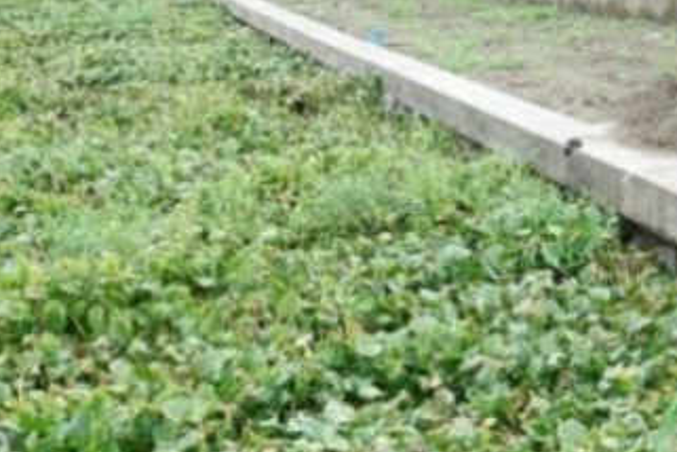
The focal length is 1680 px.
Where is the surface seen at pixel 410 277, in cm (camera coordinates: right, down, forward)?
(35, 25, 813)

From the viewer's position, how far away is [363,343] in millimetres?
6991

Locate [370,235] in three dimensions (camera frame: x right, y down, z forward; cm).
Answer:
(17, 5, 916)

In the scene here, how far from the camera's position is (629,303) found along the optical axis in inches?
301

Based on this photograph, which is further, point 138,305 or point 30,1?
point 30,1

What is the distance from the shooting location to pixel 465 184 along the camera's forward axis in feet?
32.7

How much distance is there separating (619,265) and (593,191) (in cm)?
122

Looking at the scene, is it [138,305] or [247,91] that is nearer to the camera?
[138,305]

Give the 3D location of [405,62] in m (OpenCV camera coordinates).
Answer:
(0.61, -1.48, 15.27)

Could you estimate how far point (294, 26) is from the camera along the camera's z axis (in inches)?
760

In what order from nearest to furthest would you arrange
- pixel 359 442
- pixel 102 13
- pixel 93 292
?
pixel 359 442 → pixel 93 292 → pixel 102 13

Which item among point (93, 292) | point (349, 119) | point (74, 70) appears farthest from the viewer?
point (74, 70)

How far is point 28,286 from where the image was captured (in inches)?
321

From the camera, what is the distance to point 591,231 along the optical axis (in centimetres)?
868

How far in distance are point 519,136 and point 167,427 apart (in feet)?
17.2

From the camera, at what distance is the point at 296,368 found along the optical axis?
6.76 m

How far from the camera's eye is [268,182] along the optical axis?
1062 cm

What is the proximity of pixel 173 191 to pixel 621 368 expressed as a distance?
4701mm

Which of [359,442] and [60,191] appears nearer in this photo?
[359,442]

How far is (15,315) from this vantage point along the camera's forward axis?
7.70 metres

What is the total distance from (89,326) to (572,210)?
109 inches

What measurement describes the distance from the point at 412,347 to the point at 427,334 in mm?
130

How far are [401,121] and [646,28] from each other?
4981mm
